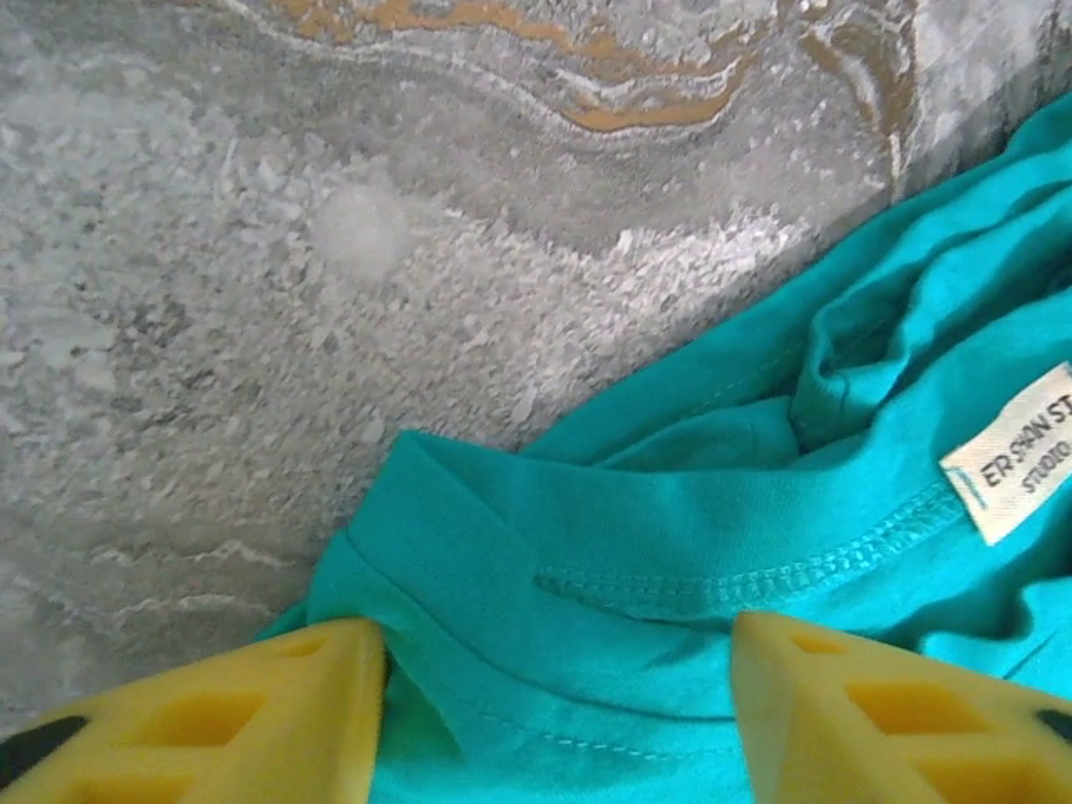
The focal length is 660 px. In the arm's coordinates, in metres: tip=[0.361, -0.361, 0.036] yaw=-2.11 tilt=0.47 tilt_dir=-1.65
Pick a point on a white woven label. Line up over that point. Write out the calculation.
White woven label: at (1022, 453)
Going straight down, the gripper lands at: (553, 650)
Error right in the picture ≈ 0.085 m
Error up in the picture ≈ 0.019 m
Picture right, in the arm's axes = (cos(yaw), sin(yaw)) = (cos(-2.11), sin(-2.11)) = (-0.513, -0.858)
Picture up, in the arm's axes = (-sin(yaw), cos(yaw)) = (0.858, -0.513)
Move = error right × picture right + error up × picture up = 0.085 × (-0.513, -0.858) + 0.019 × (0.858, -0.513) = (-0.027, -0.083) m
Target = tip + move = (0.361, -0.361) + (-0.027, -0.083) = (0.334, -0.444) m
Distance to move = √((-0.027)² + (-0.083)²) = 0.087 m
Lined up before moving (within 0.02 m)? 0.087 ≥ 0.02, so no
